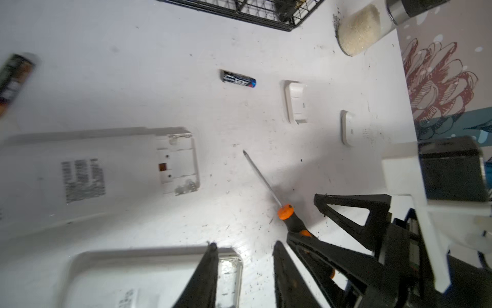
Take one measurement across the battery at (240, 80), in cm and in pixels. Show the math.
Physical span ≈ 4.4 cm
Edges: (220, 75), (256, 84)
Apparent span = √((256 − 220)² + (84 − 75)²) = 37 px
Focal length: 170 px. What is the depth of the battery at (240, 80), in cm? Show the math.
Depth = focal length × physical span / apparent span = 170 × 4.4 / 37 = 20.2 cm
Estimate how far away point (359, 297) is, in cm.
13.0
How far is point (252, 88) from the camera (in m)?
0.217
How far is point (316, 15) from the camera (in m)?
0.298
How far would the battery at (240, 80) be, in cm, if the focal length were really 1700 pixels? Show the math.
Depth = focal length × physical span / apparent span = 1700 × 4.4 / 37 = 202.2 cm
